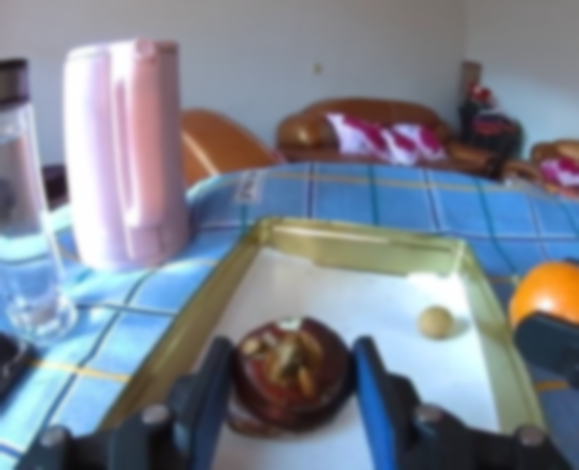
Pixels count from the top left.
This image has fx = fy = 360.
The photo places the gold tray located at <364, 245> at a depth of 32.2 centimeters.
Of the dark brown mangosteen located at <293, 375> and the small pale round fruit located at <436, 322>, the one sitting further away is the small pale round fruit.
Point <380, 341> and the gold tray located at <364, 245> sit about 10.6 centimeters from each other.
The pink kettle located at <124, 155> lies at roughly 26.5 centimeters from the camera.
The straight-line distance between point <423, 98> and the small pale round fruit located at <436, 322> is 401.0 centimeters.
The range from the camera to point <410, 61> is 334.4 centimeters.
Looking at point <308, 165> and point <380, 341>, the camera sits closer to point <380, 341>.
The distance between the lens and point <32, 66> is 157.5 centimeters.
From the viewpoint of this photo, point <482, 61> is 371.8 centimeters away.
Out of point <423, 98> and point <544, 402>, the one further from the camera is point <423, 98>.
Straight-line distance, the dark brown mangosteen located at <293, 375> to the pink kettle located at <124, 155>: 24.2 centimeters.
